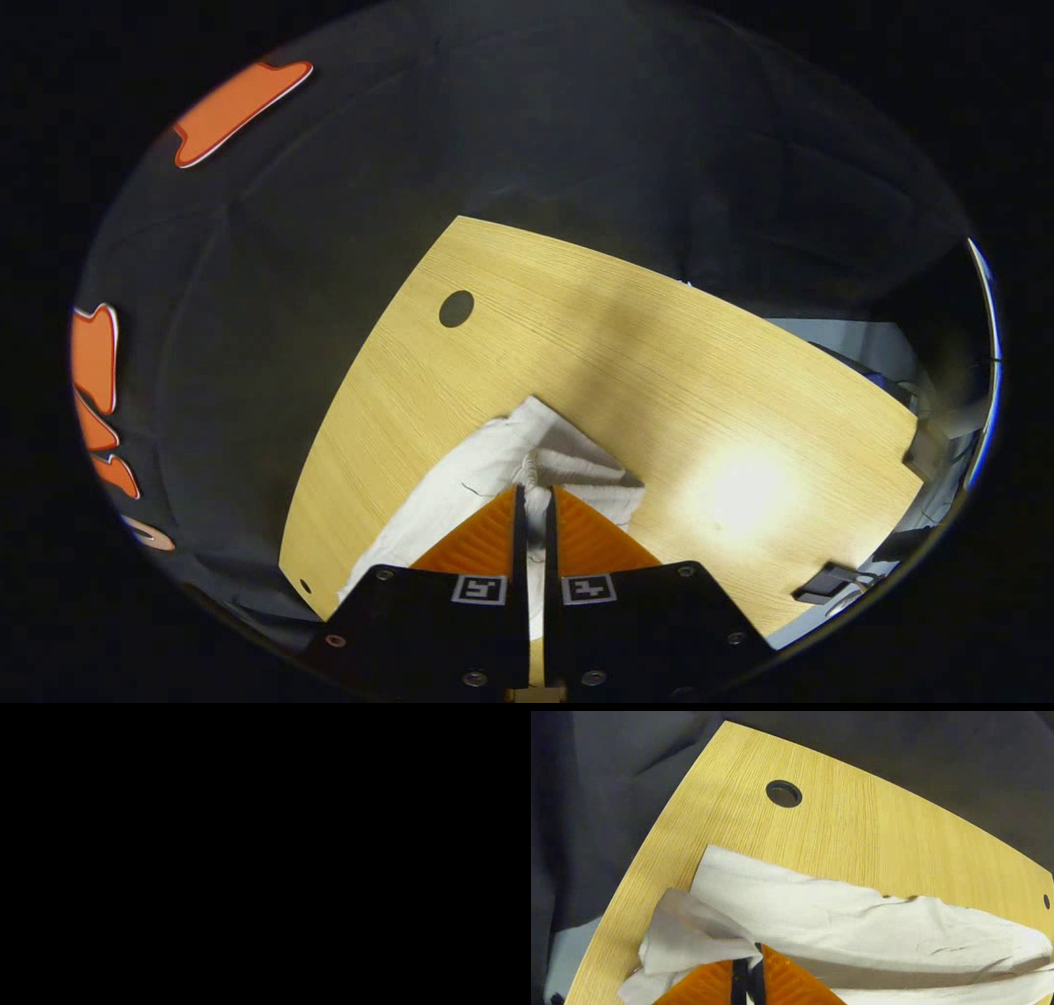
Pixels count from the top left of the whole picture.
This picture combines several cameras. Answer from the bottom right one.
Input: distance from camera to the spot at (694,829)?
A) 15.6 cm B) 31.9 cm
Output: B)
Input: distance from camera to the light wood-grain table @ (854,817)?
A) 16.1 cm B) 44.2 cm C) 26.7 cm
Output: B)
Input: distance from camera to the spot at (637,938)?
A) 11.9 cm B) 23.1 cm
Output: B)
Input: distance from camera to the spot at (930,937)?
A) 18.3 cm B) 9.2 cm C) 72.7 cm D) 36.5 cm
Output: D)
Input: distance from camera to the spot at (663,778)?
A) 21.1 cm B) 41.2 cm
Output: B)
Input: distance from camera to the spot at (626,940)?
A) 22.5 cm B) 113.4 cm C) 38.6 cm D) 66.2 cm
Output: A)
